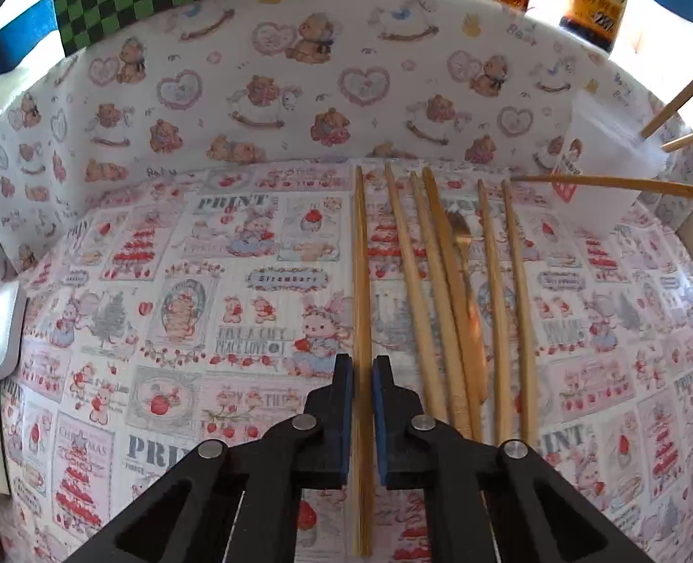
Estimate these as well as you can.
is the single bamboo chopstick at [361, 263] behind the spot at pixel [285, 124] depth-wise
No.
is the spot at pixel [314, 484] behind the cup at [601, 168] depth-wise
No.
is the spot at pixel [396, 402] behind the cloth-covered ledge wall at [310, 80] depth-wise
No.
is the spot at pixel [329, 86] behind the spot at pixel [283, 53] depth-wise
Yes.
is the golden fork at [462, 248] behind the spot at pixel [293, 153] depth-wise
No.
